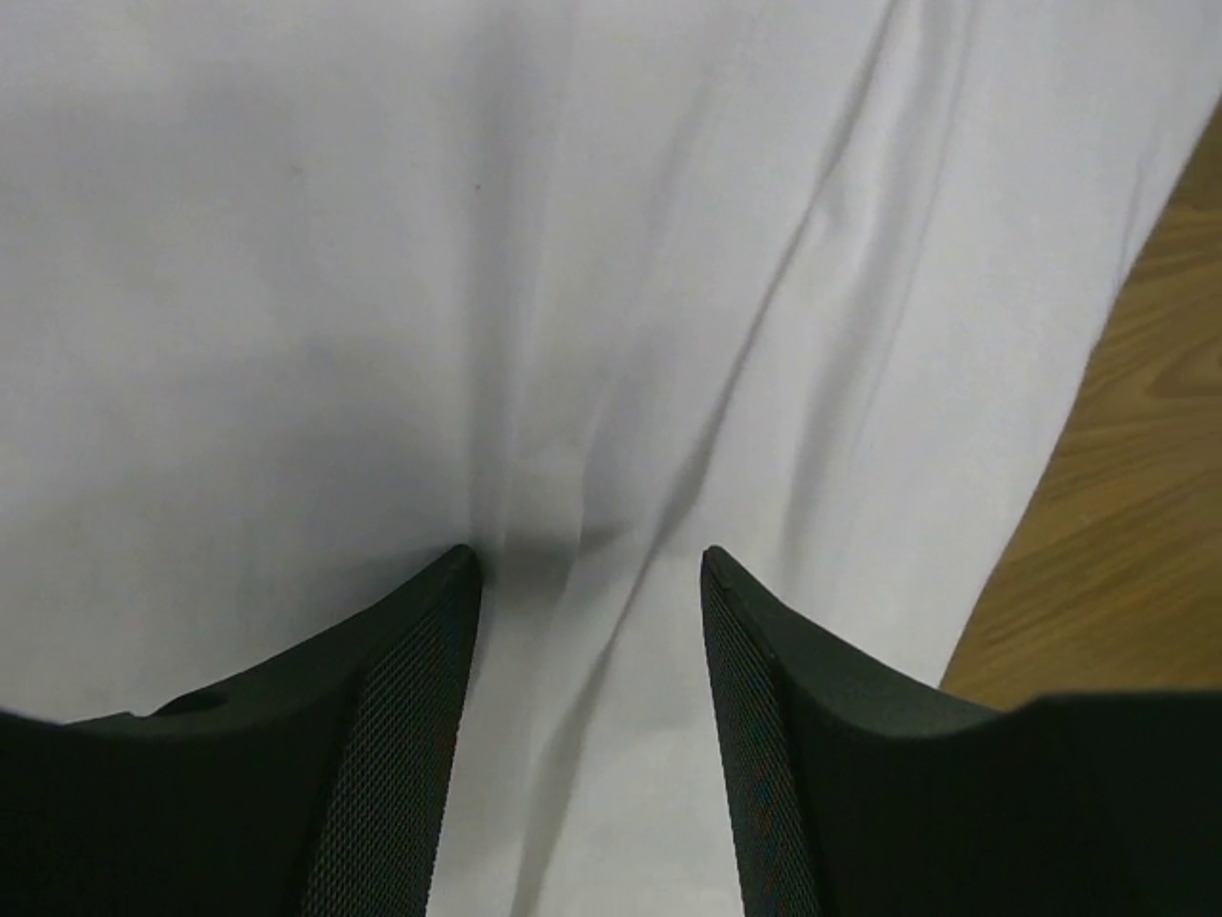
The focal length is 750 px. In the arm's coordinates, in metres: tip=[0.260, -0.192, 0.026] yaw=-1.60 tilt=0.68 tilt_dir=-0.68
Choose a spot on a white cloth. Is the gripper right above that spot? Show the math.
White cloth: pixel (592, 291)
Spot straight below the gripper: (566, 543)
Gap right in the image ≈ 0.007 m
Gap up in the image ≈ 0.051 m
Image right, in the arm's axes = (cos(yaw), sin(yaw)) = (cos(-1.60), sin(-1.60)) = (-0.029, -1.000)
Image up, in the arm's axes = (-sin(yaw), cos(yaw)) = (1.000, -0.029)
Move = gap right * image right + gap up * image up = 0.007 * (-0.029, -1.000) + 0.051 * (1.000, -0.029) = (0.051, -0.008) m
Target = tip + move = (0.260, -0.192) + (0.051, -0.008) = (0.311, -0.200) m
Distance to move = sqrt(0.051^2 + (-0.008)^2) = 0.052 m
Lined up (within 0.02 m)? 0.052 >= 0.02, so no
